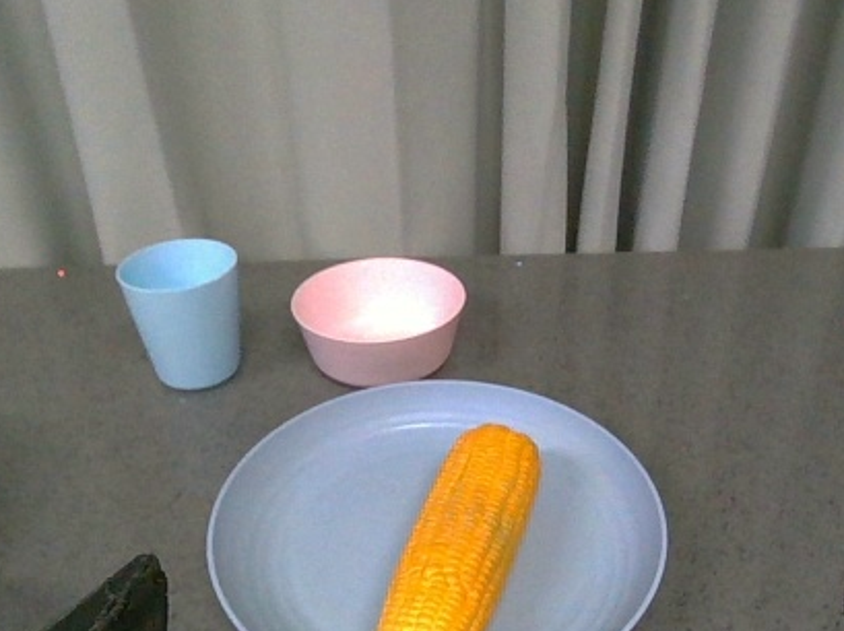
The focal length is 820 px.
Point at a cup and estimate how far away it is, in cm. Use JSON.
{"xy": [168, 312], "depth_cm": 50.4}
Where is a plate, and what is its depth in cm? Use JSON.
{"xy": [314, 514], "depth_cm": 43.5}
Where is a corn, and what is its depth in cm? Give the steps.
Position in the image: (461, 553)
Opposite edges: (408, 545), (503, 583)
Size in pixels = √((503 − 408)² + (583 − 545)²) = 102 px
Real size ≈ 4.5 cm
Distance = focal length × real size ÷ size in pixels = 820 × 4.5 ÷ 102 = 36.2 cm
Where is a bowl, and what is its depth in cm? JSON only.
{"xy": [378, 318], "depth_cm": 60.0}
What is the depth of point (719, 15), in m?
0.615
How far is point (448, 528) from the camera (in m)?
0.366
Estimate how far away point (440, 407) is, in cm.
49.0
